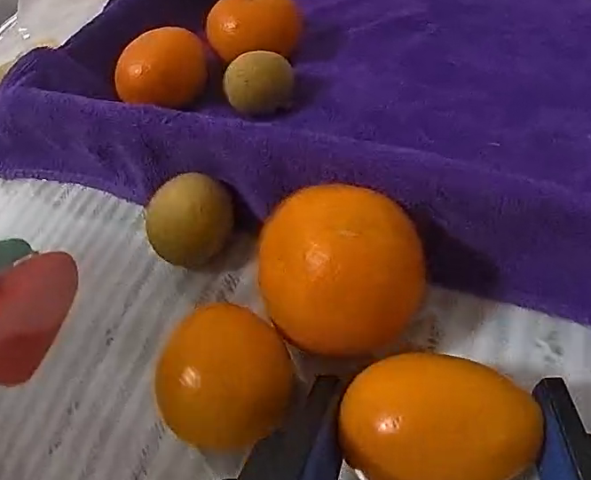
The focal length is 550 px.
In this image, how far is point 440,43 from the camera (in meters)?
0.214

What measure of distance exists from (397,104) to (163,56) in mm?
94

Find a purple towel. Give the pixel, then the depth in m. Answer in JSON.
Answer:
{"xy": [517, 76], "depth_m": 0.191}

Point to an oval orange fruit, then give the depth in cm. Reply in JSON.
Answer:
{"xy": [442, 427], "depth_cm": 9.4}

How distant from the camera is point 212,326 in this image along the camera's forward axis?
0.395 ft

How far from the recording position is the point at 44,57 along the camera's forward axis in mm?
209

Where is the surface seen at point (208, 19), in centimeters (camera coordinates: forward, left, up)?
(21.8, 4.1, 9.2)

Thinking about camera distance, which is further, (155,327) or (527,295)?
(155,327)

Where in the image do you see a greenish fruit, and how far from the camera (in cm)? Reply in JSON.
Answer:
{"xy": [257, 82], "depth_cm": 19.4}

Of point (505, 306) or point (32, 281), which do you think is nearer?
point (505, 306)

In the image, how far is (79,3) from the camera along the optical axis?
0.350 metres

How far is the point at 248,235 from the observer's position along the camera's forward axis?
170mm

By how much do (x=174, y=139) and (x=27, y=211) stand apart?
3.62 inches

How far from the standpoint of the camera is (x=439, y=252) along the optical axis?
0.136m

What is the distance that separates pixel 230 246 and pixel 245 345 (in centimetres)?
5.7

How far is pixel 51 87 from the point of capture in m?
0.206

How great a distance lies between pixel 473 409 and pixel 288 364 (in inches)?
1.74

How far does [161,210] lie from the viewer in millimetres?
157

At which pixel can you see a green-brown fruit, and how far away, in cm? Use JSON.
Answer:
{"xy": [189, 218], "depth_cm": 15.4}

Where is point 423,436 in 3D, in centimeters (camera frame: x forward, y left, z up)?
(9.4, -2.2, -3.6)

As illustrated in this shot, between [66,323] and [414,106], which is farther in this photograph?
[414,106]
